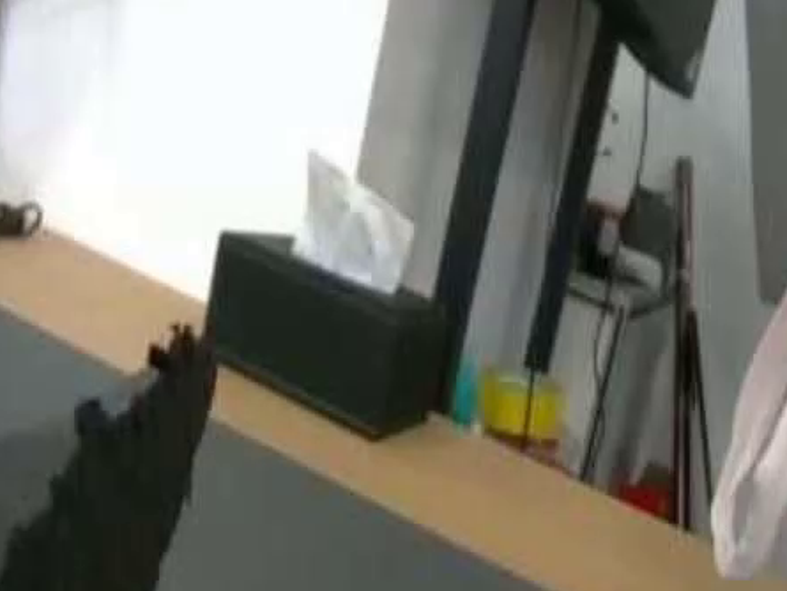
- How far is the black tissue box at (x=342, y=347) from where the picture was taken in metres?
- 0.789 m
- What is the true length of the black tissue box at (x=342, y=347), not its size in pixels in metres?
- 0.234 m
